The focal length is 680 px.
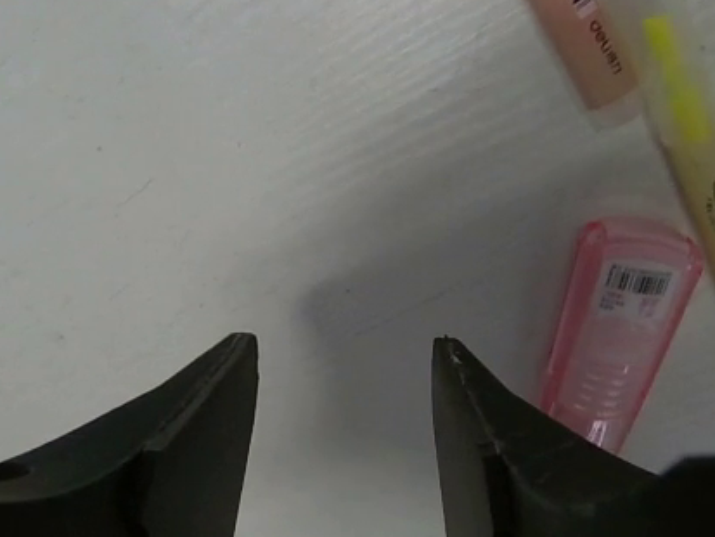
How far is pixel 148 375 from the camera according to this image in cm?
19.7

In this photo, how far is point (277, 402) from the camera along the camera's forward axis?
7.66 inches

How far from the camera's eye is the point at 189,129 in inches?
6.39

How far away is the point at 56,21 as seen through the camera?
0.511 feet

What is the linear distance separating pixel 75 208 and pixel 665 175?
0.144m

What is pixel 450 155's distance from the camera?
15.5 centimetres

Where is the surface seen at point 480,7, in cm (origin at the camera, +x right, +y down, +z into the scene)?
(2.6, -5.4, 14.1)

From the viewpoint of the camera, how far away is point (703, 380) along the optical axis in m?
0.170

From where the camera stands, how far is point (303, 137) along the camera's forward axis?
0.159m

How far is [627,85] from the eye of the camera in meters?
0.137

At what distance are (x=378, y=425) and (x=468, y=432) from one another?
9.8 centimetres

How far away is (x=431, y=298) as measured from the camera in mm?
172

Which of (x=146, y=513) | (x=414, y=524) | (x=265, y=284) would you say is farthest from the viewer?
(x=414, y=524)

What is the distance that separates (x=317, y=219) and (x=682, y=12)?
91mm

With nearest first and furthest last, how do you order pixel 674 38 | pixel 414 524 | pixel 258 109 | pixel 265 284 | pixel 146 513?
pixel 146 513 < pixel 674 38 < pixel 258 109 < pixel 265 284 < pixel 414 524

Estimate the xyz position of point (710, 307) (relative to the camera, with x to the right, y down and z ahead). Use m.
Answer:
(0.085, 0.009, 0.161)

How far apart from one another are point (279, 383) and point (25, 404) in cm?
8.4

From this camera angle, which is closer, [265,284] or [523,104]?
[523,104]

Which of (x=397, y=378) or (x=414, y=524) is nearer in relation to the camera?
(x=397, y=378)

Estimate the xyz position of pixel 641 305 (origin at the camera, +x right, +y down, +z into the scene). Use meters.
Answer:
(0.065, 0.008, 0.154)

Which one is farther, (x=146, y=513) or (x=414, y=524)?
(x=414, y=524)

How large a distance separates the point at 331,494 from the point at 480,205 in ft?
0.339

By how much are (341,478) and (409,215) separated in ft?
0.287
